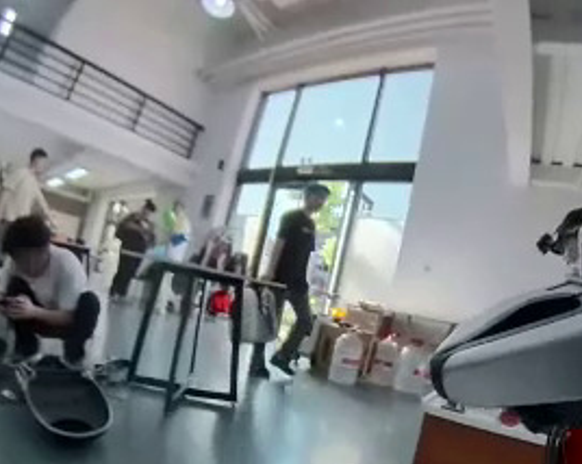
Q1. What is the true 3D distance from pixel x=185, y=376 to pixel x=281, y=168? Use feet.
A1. 13.9

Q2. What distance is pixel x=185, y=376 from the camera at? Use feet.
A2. 6.5

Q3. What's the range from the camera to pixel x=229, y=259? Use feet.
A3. 17.6

